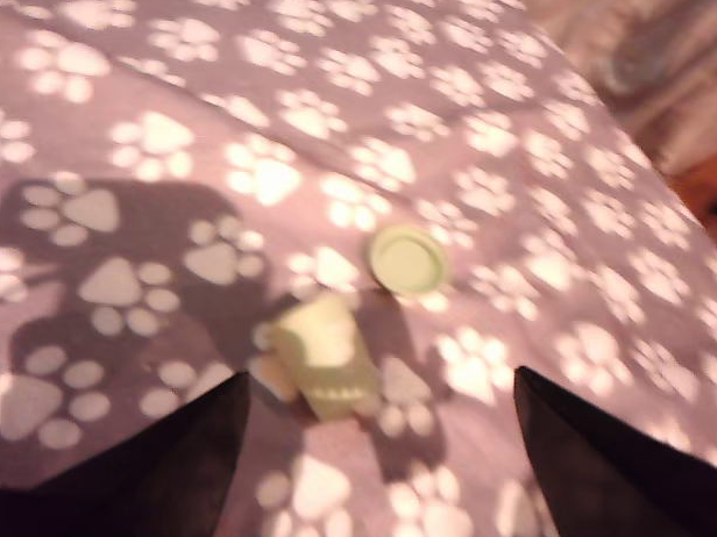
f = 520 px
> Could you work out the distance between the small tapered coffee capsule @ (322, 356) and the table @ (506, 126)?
8.1 in
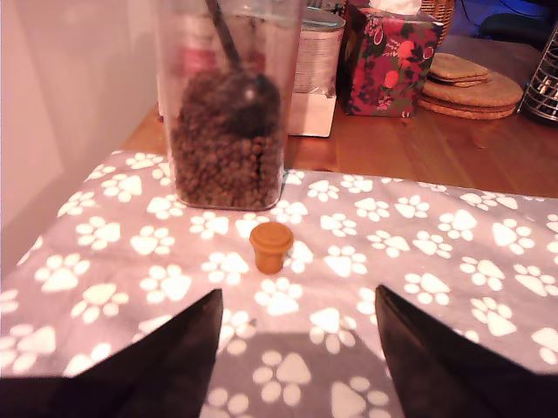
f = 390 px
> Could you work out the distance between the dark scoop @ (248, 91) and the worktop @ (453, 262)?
8.1 in
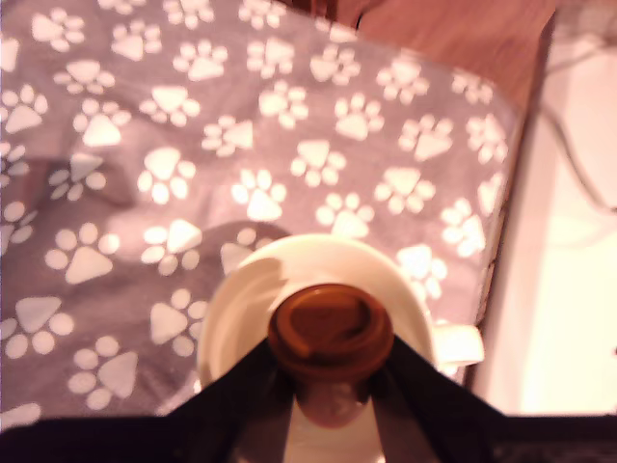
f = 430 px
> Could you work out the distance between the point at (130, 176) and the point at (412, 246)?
6.4 in
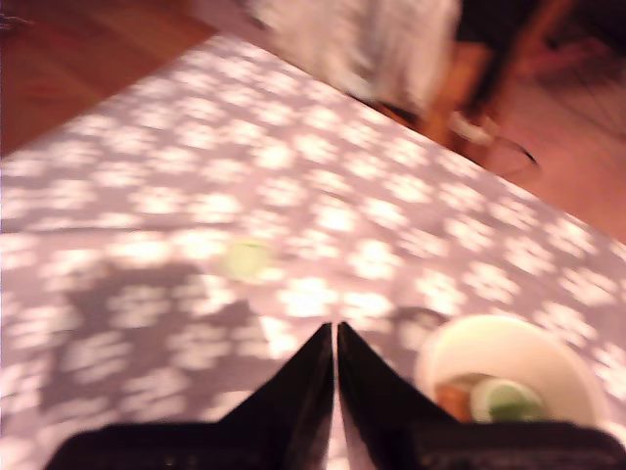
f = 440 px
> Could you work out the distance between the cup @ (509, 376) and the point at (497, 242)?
5.1 in
